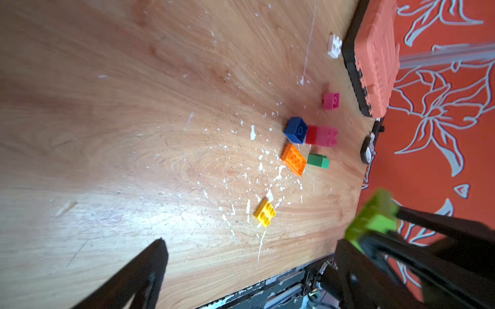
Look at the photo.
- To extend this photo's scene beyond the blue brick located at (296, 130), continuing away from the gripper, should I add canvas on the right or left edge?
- Right
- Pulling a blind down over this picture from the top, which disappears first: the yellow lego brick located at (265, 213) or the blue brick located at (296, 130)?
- The blue brick
